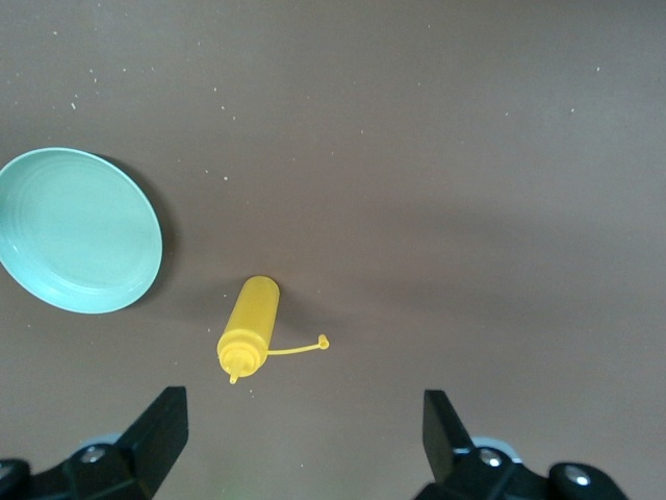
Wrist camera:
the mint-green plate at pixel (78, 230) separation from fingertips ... 44.4 cm.
